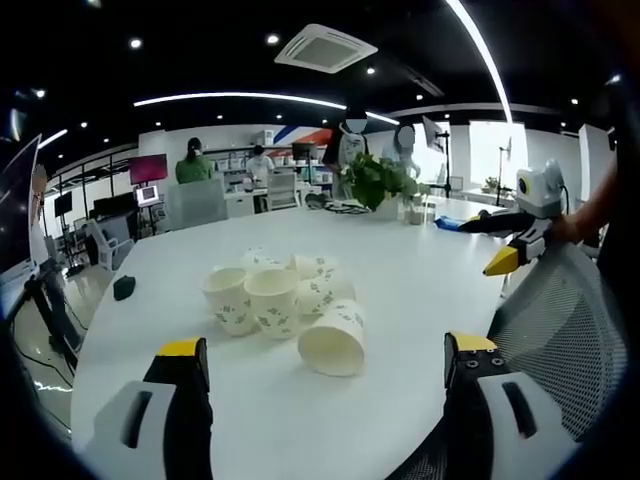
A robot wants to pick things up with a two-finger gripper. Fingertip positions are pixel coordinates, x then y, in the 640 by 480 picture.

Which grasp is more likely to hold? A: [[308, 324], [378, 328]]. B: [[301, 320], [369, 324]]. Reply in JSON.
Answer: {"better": "A", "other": "blocked"}

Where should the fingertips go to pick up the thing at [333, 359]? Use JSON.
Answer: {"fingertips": [[316, 317], [377, 338]]}

